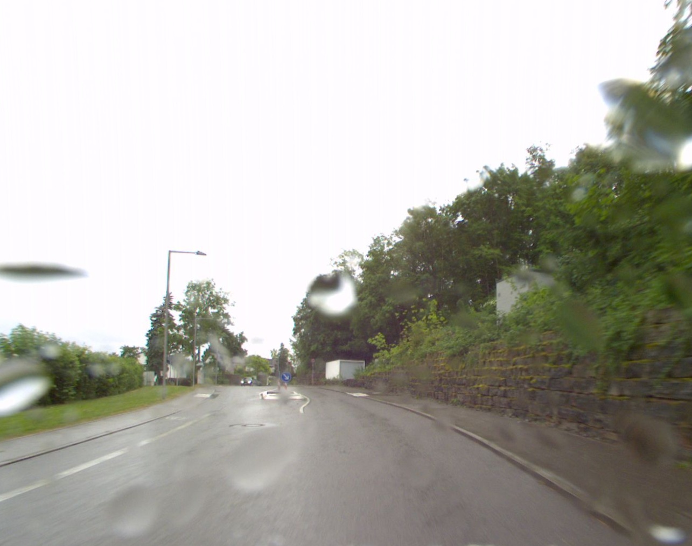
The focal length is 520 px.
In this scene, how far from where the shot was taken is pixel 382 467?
8.24 m

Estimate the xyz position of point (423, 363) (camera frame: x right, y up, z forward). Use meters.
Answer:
(4.73, -5.48, 31.00)

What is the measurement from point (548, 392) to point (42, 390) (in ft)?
73.1

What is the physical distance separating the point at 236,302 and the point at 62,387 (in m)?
49.0

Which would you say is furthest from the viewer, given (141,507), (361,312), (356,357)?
(356,357)

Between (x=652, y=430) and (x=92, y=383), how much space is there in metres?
29.5

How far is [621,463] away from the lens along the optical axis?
24.7 ft

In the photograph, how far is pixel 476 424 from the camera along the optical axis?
14.1 metres

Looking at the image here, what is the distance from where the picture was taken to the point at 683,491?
220 inches

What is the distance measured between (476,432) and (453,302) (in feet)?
146

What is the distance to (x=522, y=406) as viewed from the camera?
1550 cm

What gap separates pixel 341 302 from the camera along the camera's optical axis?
214ft

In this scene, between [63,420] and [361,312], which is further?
[361,312]

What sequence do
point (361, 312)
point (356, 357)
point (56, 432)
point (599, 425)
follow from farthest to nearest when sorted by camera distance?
point (356, 357)
point (361, 312)
point (56, 432)
point (599, 425)

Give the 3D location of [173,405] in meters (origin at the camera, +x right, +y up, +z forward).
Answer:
(-7.98, -6.13, 24.05)

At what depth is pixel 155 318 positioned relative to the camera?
245ft

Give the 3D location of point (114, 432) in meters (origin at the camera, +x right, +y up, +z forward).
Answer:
(-6.30, -4.32, 14.07)

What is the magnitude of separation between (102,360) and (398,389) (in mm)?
19138

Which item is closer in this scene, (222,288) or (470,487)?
(470,487)

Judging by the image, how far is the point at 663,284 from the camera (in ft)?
33.8

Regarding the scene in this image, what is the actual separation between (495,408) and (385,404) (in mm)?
8438

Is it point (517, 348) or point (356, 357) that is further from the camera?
point (356, 357)

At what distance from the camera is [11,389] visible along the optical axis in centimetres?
2208
